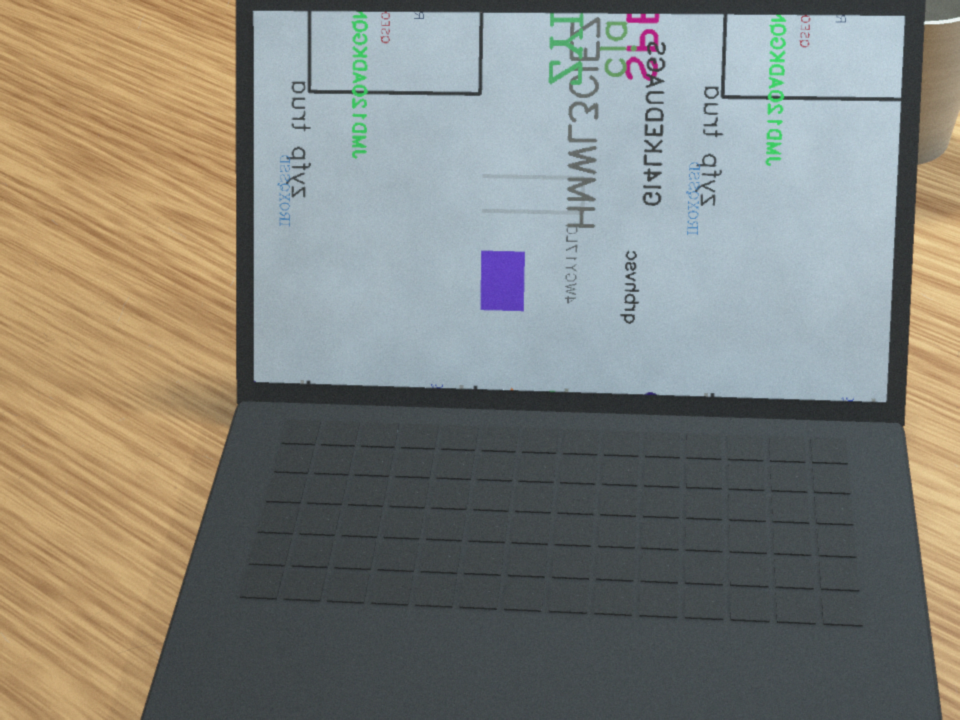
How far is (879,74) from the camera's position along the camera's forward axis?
2.493ft

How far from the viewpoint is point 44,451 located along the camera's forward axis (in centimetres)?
81.0

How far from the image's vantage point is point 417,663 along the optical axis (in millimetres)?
686

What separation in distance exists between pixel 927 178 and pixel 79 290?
47.7 cm

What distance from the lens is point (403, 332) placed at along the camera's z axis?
2.621 ft

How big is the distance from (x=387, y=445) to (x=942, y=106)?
1.241 ft

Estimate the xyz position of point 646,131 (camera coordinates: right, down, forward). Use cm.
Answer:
(7.7, -10.6, 77.4)

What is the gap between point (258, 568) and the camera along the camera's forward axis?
2.394 feet

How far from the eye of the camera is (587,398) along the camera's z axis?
794mm

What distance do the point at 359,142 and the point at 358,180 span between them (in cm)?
1.8

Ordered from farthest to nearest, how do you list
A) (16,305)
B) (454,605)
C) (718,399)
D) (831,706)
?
(16,305), (718,399), (454,605), (831,706)

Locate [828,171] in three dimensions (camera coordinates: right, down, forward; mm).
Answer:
(160, -87, 768)

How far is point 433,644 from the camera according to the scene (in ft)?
2.275

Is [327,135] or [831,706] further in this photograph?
[327,135]

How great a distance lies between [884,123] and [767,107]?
0.175 feet

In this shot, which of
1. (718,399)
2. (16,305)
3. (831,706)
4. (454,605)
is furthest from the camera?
(16,305)

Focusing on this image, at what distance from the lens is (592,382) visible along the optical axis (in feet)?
2.598

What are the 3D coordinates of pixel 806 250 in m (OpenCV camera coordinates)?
(0.151, -0.051, 0.773)

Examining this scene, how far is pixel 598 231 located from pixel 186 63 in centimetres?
40.6

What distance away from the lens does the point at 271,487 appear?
0.766 m

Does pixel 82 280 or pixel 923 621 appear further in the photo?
pixel 82 280

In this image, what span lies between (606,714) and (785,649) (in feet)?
0.264
